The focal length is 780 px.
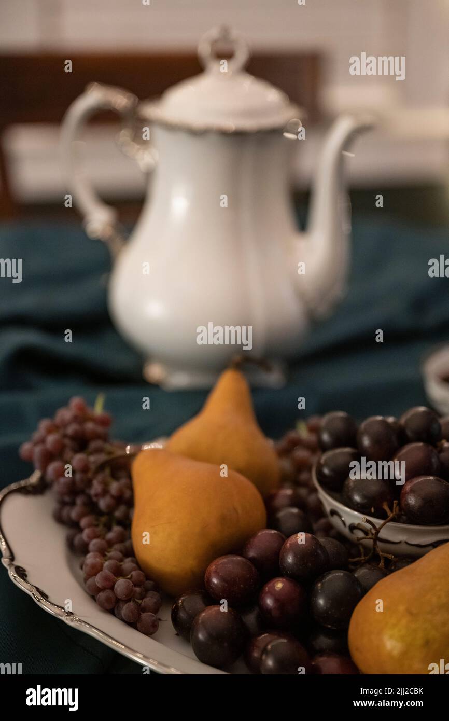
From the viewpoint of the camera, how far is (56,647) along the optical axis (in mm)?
382

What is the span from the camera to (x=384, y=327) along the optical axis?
75cm

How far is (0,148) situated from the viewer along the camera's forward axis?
127 centimetres

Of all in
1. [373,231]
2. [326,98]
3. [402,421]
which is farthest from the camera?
[326,98]

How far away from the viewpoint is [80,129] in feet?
2.41

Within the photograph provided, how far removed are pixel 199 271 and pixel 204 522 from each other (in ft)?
1.03

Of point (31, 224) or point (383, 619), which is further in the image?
point (31, 224)

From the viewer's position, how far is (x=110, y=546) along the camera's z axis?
405mm

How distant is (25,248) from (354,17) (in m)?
1.94

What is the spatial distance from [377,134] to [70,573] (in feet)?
8.05

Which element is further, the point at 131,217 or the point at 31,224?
the point at 131,217

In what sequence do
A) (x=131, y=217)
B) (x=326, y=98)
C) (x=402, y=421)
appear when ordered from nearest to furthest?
(x=402, y=421), (x=131, y=217), (x=326, y=98)

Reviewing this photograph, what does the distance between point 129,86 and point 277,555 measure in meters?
1.22

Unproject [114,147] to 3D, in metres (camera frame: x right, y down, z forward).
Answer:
(-0.36, -0.69, 2.53)

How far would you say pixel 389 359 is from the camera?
73 centimetres

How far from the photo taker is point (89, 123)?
1.40 meters

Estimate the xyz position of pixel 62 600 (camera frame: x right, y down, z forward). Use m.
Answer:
(-0.07, 0.11, 0.36)

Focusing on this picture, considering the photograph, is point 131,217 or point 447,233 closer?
point 447,233

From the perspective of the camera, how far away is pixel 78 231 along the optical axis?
98 cm

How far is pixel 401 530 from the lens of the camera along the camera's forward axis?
365 mm

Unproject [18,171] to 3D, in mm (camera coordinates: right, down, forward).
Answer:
(-638, -586, 2404)

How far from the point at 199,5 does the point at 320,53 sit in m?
1.02

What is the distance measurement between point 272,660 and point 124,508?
14 centimetres
